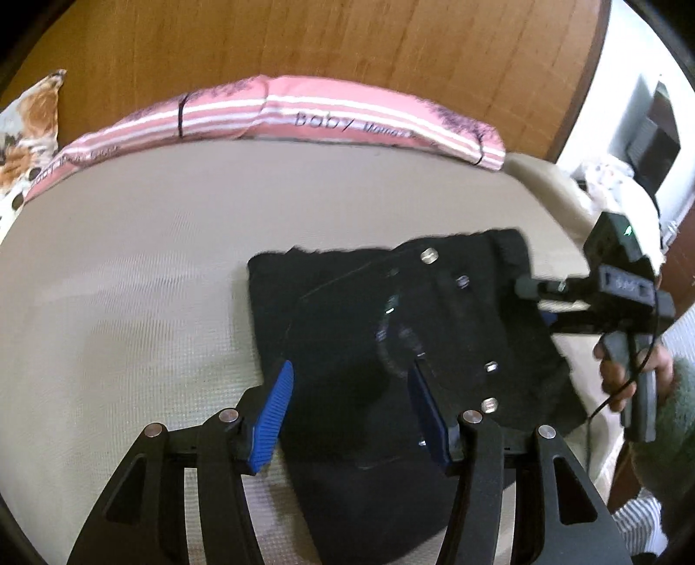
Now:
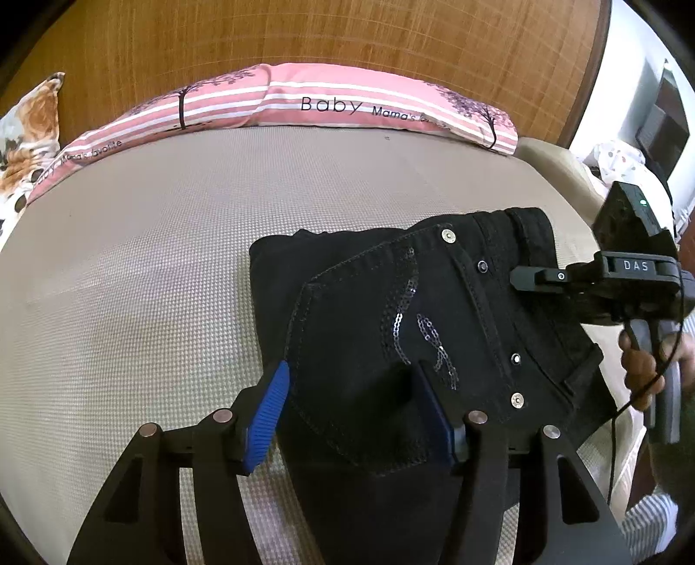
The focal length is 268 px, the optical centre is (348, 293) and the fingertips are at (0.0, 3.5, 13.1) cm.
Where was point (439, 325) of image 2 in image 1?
[421, 335]
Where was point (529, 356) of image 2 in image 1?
[503, 365]
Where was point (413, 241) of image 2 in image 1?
[398, 261]
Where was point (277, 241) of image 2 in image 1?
[274, 258]
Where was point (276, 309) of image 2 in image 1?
[273, 321]
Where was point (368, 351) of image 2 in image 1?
[358, 358]
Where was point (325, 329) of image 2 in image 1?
[317, 338]
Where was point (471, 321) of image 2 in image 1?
[449, 332]
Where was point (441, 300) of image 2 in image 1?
[422, 313]
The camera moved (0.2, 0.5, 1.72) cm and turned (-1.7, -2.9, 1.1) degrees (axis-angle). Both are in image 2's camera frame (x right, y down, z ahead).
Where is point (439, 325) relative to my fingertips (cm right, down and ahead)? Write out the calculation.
Same point in image 1: (421, 335)
Lens distortion: small
Corrected for the turn = (421, 335) rotated by (1.7, 2.9, -1.1) degrees = (436, 326)
Parallax in x = 436 - 439 = -3 px, too small to triangulate
Depth by eye ≈ 13.7 cm
Right of the camera ≈ 4.9 cm
Down from the camera ≈ 1.7 cm
From the fingertips = (right, down, depth) - fingertips = (4.9, 1.7, 13.7) - (0.0, 3.5, 13.1) = (4.9, -1.8, 0.6) cm
If I closed now, would that point be between the fingertips? maybe
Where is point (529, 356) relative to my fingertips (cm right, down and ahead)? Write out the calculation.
Same point in image 1: (503, 365)
Lens distortion: too large to triangulate
Depth by eye ≈ 15.0 cm
Right of the camera ≈ 12.5 cm
Down from the camera ≈ 4.3 cm
From the fingertips = (right, down, depth) - fingertips = (12.5, 4.3, 15.0) - (0.0, 3.5, 13.1) = (12.5, 0.8, 1.9) cm
If I closed now, would that point be between the fingertips? no
